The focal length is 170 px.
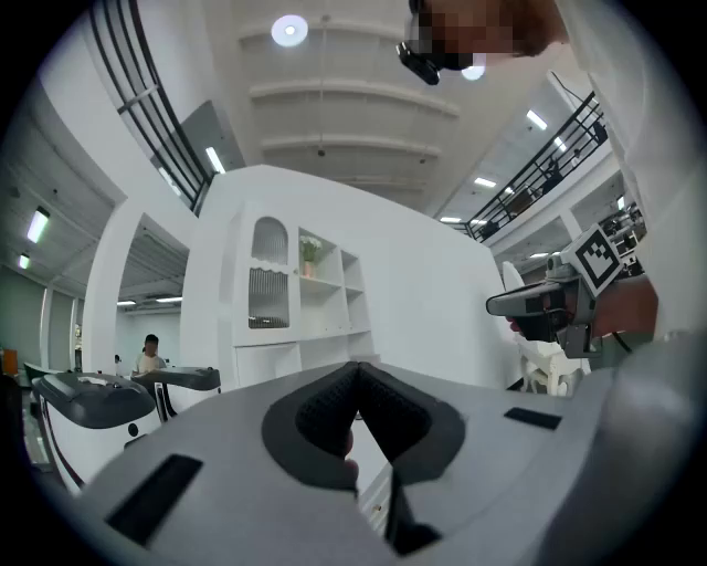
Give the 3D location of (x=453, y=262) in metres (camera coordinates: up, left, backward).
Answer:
(0.213, -1.173, -1.826)

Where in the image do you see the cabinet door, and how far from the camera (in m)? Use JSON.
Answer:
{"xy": [268, 284], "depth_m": 0.680}

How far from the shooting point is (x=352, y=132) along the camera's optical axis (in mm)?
3718

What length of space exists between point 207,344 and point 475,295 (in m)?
2.931

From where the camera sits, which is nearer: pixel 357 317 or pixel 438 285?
pixel 357 317

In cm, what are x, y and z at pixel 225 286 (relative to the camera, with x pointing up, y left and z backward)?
(-2.8, 55.7, -61.4)

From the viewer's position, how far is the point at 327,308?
1189 mm

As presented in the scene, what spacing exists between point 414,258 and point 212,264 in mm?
2217

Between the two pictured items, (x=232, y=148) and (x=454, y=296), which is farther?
(x=232, y=148)

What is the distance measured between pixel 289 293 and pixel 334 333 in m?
0.434

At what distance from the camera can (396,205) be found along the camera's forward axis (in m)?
2.022

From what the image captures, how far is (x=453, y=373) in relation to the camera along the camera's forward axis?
1.364 meters

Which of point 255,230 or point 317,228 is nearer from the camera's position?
point 255,230

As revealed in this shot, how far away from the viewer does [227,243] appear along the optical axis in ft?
2.366

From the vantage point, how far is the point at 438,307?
157.4cm

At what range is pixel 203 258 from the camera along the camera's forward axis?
150.8 cm

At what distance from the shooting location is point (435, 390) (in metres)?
0.070

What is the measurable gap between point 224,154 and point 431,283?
16.487ft
